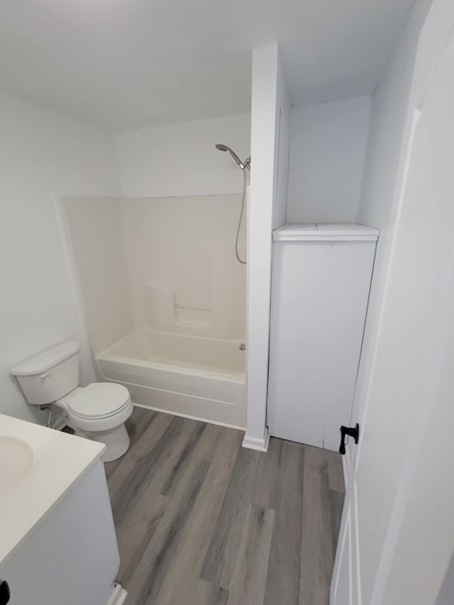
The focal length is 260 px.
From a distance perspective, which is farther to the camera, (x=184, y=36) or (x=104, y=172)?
(x=104, y=172)

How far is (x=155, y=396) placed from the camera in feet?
7.07

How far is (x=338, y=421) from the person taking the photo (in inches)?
69.2

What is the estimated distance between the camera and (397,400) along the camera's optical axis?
461mm

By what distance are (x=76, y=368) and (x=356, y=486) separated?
184 cm

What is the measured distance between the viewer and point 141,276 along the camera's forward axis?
2.70m

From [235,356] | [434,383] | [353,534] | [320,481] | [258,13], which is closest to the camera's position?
[434,383]

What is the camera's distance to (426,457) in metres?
0.31

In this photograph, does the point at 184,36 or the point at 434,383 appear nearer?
the point at 434,383

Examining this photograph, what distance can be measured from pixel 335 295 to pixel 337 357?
1.28 ft

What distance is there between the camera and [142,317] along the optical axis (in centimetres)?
283

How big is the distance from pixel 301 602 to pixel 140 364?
5.21 feet

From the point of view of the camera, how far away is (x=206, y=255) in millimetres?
2462

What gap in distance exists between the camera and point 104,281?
234cm

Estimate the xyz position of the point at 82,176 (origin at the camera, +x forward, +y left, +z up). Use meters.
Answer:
(2.02, 1.16, 1.00)

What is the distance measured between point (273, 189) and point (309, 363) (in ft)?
3.49

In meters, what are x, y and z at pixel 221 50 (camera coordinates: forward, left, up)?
(1.22, 0.03, 1.19)

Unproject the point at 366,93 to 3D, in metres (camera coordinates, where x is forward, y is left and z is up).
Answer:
(1.73, -0.91, 1.37)

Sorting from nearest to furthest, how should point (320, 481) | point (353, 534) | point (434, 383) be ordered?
point (434, 383) < point (353, 534) < point (320, 481)

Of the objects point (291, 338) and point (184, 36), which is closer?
point (184, 36)

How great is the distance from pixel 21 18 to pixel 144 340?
7.78 ft

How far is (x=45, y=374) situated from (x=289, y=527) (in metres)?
1.67

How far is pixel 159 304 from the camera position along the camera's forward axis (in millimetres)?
2721
